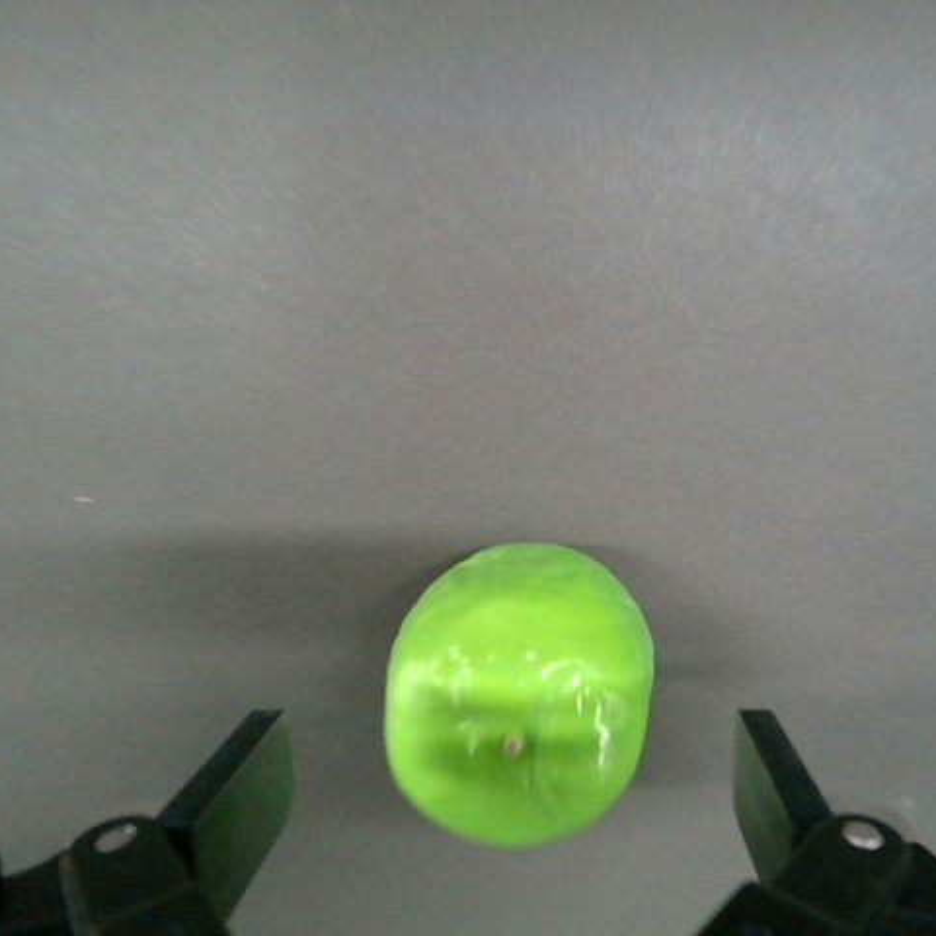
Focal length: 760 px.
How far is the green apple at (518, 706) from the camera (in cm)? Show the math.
True span ≈ 7.3 cm
Opposite edges: (518, 545), (518, 845)
Span in the image = 845 - 545 = 300 px
Depth = focal length * true span / span in the image = 760 * 7.3 / 300 = 18.5 cm
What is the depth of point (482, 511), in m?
0.237
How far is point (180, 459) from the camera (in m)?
0.235
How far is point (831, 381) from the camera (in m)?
0.232
